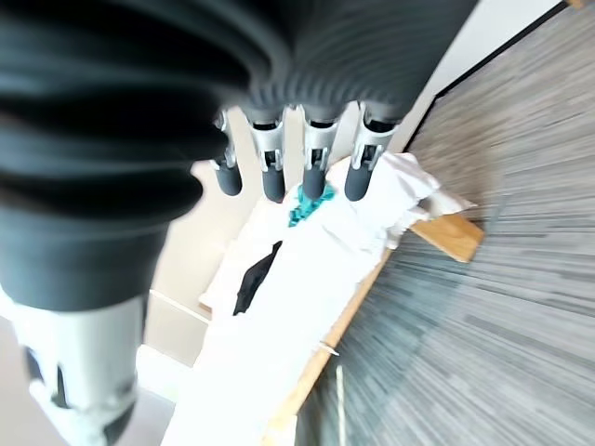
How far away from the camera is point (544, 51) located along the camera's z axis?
133.3 cm

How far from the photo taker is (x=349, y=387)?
1.22 meters

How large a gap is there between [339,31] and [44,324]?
96 mm

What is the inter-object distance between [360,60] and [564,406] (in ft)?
2.73

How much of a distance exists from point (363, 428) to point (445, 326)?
0.45 meters

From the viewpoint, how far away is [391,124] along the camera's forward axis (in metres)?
0.12

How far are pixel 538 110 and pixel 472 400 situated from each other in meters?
1.13

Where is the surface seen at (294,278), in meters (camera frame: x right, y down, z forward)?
(0.035, 0.135, 0.957)

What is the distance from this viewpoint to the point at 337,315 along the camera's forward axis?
969mm

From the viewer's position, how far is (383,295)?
137.5cm

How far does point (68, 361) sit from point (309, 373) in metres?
1.00

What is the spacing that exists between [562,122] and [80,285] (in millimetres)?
1447

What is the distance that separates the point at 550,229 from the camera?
82.8 cm

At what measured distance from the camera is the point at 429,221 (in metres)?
1.02

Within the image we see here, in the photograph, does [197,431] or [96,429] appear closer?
[96,429]

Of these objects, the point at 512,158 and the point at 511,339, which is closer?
the point at 511,339

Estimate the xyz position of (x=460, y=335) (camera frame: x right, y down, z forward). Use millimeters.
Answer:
(535, 299, 891)

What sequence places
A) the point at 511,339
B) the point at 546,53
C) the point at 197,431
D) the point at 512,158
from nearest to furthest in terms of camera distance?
the point at 511,339
the point at 197,431
the point at 512,158
the point at 546,53

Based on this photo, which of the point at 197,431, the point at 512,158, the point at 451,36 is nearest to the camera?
the point at 451,36

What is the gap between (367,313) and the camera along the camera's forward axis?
141.5cm

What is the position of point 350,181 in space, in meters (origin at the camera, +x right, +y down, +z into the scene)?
(0.035, -0.029, 0.154)

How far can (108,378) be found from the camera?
0.272 feet
